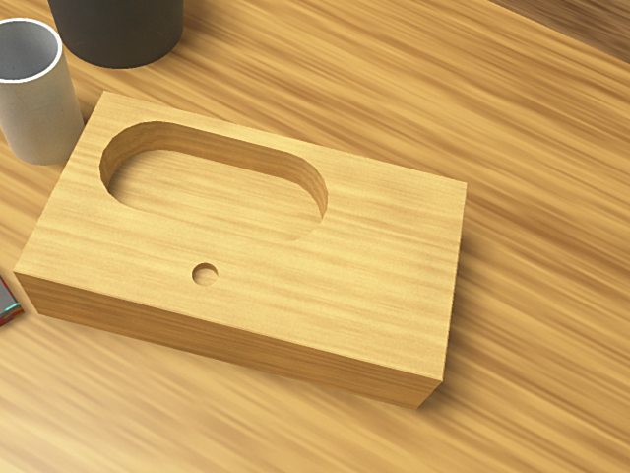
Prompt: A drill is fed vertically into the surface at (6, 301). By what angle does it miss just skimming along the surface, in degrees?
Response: 89 degrees

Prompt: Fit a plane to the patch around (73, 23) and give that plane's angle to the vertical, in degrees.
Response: 2 degrees

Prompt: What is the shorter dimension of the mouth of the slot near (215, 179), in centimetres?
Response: 4 cm

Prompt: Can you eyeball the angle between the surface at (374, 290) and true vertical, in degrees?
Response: 90 degrees

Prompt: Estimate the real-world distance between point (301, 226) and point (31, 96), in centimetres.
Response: 11 cm

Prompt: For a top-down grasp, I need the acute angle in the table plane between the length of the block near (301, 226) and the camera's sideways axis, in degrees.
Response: 13 degrees

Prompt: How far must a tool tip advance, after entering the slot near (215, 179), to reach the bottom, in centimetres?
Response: 2 cm

